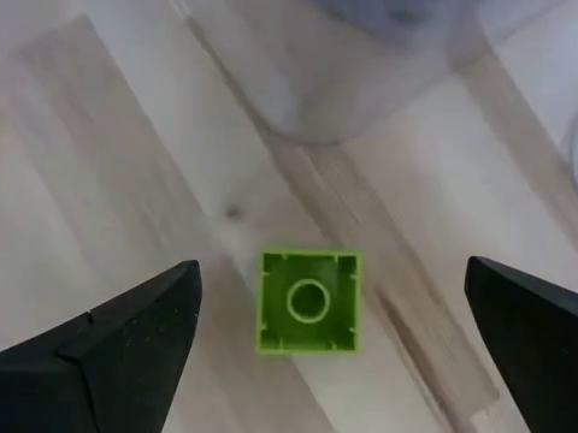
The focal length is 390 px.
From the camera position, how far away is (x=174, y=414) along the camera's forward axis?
0.451 feet

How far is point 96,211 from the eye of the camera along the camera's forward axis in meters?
0.143

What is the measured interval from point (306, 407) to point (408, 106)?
0.387 feet

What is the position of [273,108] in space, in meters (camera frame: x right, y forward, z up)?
(-0.006, 0.148, 0.041)

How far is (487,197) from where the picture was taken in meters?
0.147

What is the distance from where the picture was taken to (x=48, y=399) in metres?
0.053

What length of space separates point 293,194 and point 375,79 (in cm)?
5.5

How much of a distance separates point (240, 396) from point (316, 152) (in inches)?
3.62

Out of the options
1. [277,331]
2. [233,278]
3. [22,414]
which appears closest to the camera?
[22,414]

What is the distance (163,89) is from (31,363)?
11.4 centimetres

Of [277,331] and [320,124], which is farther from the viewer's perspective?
[320,124]

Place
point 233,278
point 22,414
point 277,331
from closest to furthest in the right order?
point 22,414 < point 277,331 < point 233,278

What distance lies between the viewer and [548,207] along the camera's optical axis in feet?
0.484

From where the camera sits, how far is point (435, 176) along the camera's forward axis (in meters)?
0.147

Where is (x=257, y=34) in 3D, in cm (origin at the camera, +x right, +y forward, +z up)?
(-1.2, 15.1, 7.0)

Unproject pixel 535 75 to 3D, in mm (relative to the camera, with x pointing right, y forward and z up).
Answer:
(99, 152, 57)

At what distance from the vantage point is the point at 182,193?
14.4 centimetres

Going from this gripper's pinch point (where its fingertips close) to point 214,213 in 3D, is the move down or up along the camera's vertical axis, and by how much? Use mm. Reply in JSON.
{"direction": "up", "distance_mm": 19}

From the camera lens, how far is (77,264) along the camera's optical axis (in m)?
0.141

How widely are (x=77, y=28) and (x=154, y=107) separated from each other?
42 millimetres

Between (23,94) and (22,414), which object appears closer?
(22,414)

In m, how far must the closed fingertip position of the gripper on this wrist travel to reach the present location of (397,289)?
0.043

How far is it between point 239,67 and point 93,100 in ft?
0.180

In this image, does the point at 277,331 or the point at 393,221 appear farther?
the point at 393,221

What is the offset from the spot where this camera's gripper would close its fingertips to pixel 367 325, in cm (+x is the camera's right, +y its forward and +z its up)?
(1.3, 3.3, -2.2)

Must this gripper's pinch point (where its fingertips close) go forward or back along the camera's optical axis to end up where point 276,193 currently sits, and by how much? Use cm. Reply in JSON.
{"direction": "forward", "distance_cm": 3.7}

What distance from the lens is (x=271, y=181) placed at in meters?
0.146
